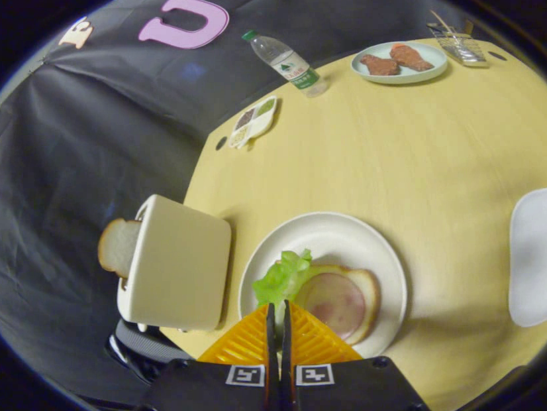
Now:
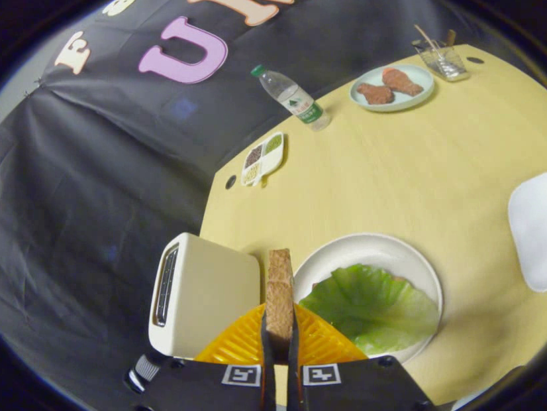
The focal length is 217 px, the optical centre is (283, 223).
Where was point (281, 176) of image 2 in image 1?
[267, 140]
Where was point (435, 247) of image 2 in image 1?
[411, 239]
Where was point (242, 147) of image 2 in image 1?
[238, 109]
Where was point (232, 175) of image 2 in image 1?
[224, 136]
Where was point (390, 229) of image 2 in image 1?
[365, 210]
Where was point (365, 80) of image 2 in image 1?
[371, 52]
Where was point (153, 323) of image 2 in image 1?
[121, 286]
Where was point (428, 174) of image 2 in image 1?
[421, 154]
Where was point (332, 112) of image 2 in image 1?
[331, 80]
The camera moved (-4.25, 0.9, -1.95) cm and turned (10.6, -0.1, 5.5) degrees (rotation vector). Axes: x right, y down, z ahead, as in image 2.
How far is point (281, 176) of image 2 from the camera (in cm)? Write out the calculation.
In image 1: (267, 140)
Lens distortion: too large to triangulate
Depth ≈ 49.6 cm
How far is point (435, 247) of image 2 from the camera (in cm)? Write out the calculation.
In image 1: (411, 239)
Lens distortion: too large to triangulate
Depth ≈ 20.7 cm
